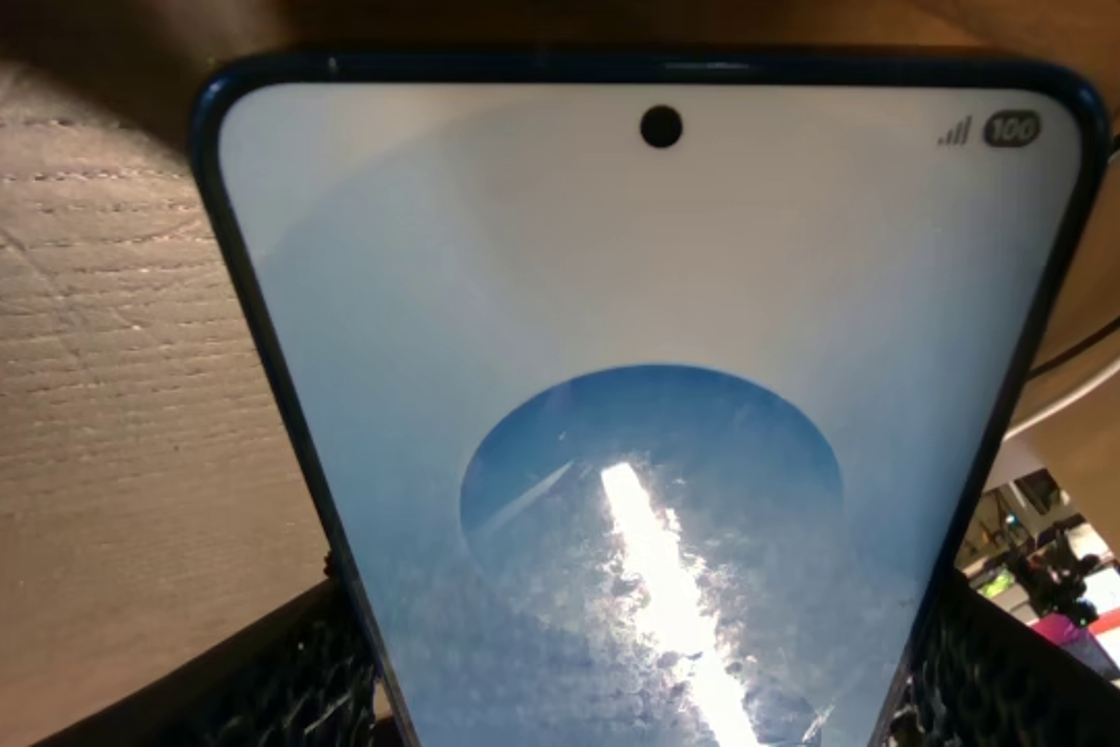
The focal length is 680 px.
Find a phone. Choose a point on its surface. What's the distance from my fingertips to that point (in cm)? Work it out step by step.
Where the fingertips would meet: pixel (647, 612), depth ≈ 9.5 cm
Phone: pixel (646, 287), depth ≈ 6.4 cm
Forward = object depth - fingertip depth = 6.4 - 9.5 = -3.1 cm
Right of the fingertips ≈ 0.0 cm
Down from the fingertips ≈ -4.2 cm
Straight-line distance = sqrt(forward^2 + right^2 + down^2) = sqrt((-3.1)^2 + 0.0^2 + (-4.2)^2) = 5.2 cm
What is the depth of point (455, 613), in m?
0.084
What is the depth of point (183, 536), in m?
0.141
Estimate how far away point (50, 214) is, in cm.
7.6
